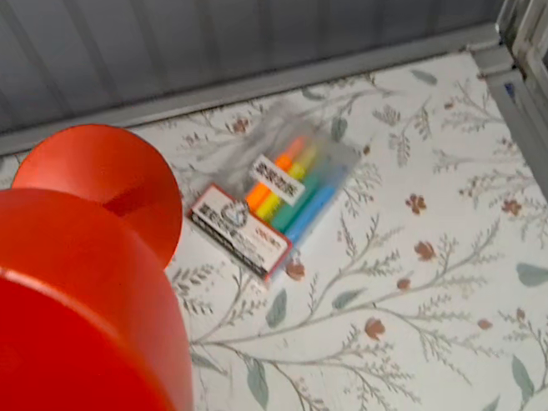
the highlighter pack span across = 0.100 m
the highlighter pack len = 0.141 m
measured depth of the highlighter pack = 0.494 m
